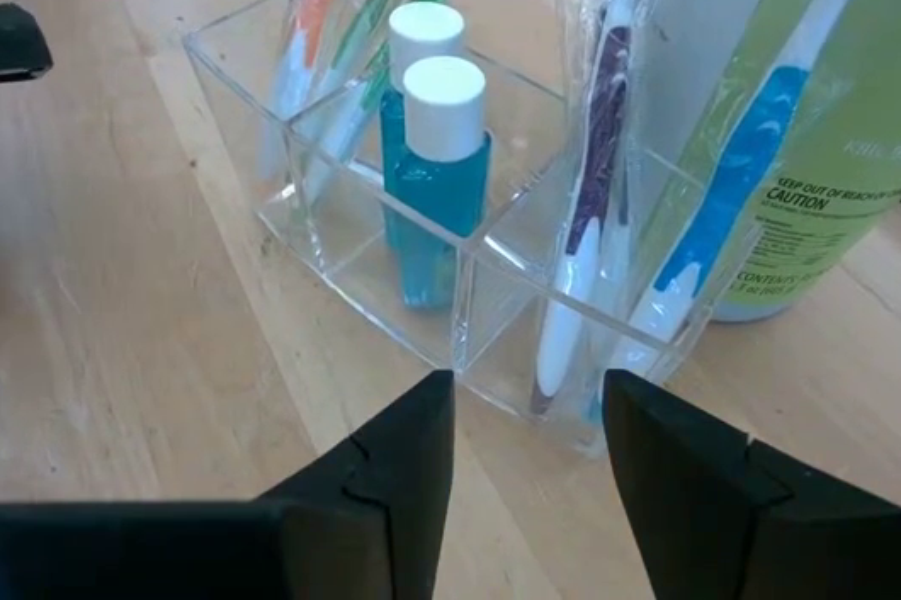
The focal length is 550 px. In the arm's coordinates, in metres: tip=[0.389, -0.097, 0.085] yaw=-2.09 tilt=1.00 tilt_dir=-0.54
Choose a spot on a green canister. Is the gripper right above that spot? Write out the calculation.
Green canister: at (830, 158)
Spot straight below the gripper: (498, 512)
Error right in the image ~ 0.088 m
Error up in the image ~ 0.070 m
Image right, in the arm's axes = (cos(yaw), sin(yaw)) = (cos(-2.09), sin(-2.09)) = (-0.496, -0.868)
Image up, in the arm's axes = (-sin(yaw), cos(yaw)) = (0.868, -0.496)
Move = error right * image right + error up * image up = 0.088 * (-0.496, -0.868) + 0.070 * (0.868, -0.496) = (0.017, -0.111) m
Goal = tip + move = (0.389, -0.097) + (0.017, -0.111) = (0.406, -0.208) m
Distance to move = sqrt(0.017**2 + (-0.111)**2) = 0.112 m
Lined up (within 0.02 m)? 0.112 >= 0.02, so no
